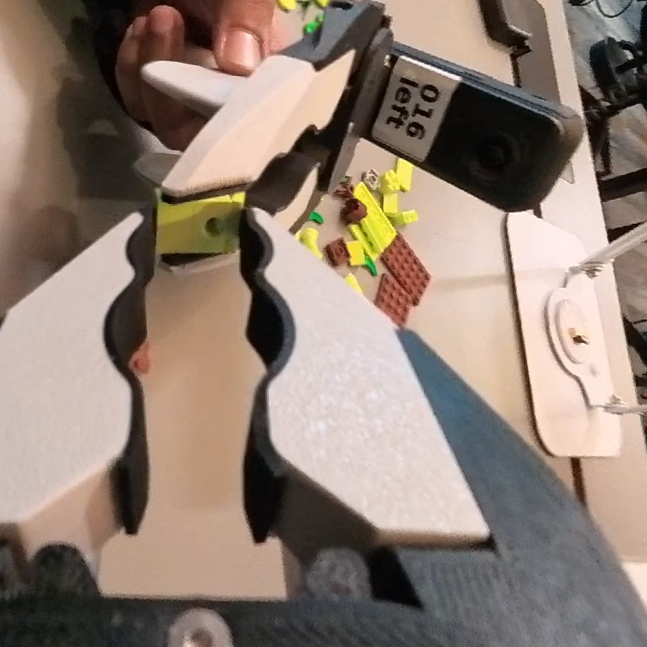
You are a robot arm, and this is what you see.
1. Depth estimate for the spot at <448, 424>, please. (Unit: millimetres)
84 millimeters
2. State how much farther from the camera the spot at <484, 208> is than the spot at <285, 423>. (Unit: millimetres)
460 millimeters
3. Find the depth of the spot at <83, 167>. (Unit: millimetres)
248 millimeters
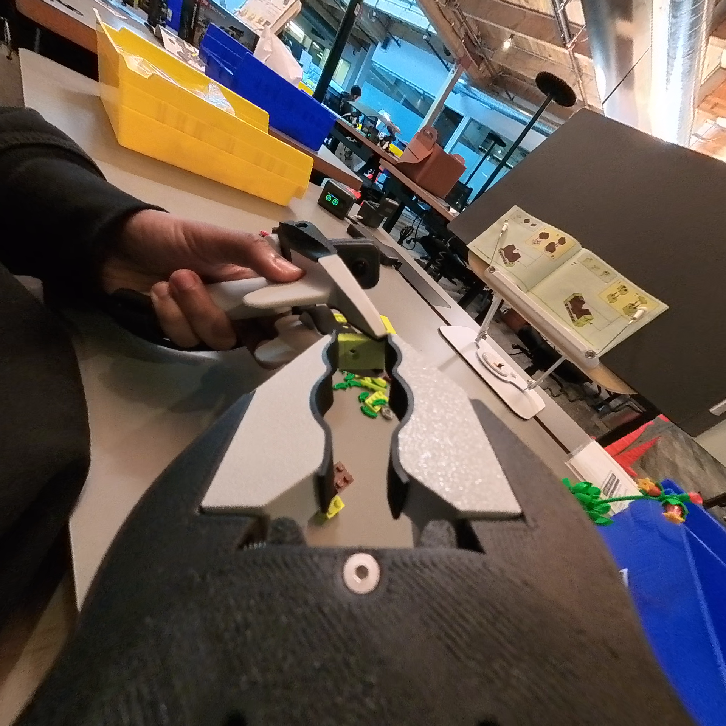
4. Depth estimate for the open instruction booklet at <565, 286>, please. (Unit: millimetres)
452 millimeters
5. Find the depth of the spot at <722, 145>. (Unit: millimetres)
3994 millimeters
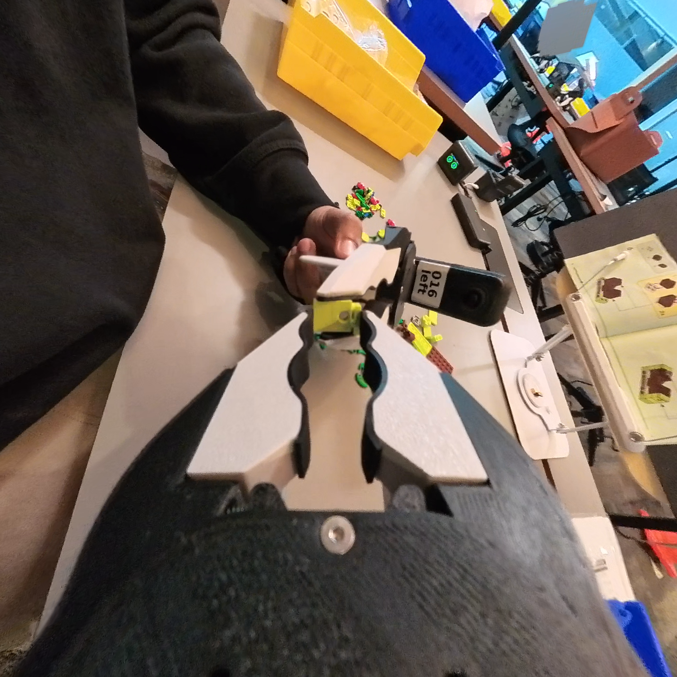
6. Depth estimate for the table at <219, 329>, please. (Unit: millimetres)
255 millimeters
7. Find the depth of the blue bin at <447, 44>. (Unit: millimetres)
667 millimeters
